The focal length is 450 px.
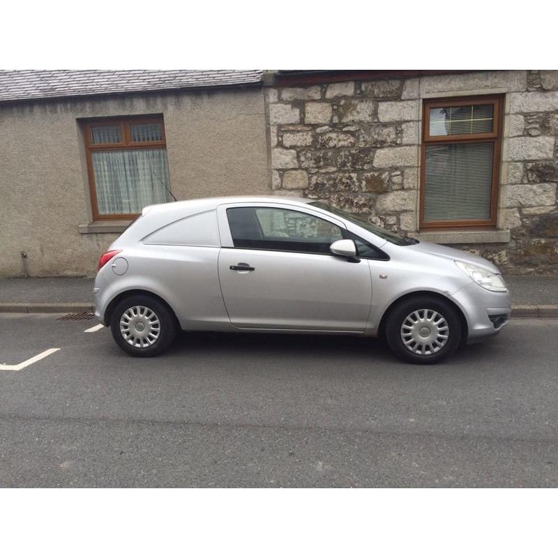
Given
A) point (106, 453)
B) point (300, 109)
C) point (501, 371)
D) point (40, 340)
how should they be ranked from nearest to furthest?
1. point (106, 453)
2. point (501, 371)
3. point (40, 340)
4. point (300, 109)

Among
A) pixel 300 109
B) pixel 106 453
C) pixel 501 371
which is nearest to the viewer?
pixel 106 453

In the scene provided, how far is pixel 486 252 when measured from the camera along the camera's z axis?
311 inches

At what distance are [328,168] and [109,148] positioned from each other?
4272mm

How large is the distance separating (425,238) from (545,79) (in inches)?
121

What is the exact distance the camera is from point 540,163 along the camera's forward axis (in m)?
7.52

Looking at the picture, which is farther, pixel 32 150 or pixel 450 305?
pixel 32 150

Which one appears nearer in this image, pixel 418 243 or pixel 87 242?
pixel 418 243

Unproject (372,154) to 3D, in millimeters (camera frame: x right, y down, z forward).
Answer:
(1625, -2157, 7879)

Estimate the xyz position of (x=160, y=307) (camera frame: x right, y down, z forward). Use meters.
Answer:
(-1.26, 0.30, 4.82)

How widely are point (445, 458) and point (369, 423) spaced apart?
0.64 metres

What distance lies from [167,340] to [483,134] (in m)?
6.29

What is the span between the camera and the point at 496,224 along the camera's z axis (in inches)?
315

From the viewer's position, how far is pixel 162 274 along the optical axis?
4.72 metres

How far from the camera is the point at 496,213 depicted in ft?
26.1

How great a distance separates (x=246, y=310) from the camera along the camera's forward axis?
185 inches

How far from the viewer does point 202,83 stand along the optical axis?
8.06 meters

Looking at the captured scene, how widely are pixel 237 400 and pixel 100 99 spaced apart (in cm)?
686

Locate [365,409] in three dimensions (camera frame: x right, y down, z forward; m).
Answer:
(0.70, 1.05, 3.65)

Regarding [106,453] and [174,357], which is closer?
[106,453]

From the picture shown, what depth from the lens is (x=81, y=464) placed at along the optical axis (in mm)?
2992

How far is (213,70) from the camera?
8.30m

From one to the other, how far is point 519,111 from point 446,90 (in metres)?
1.23
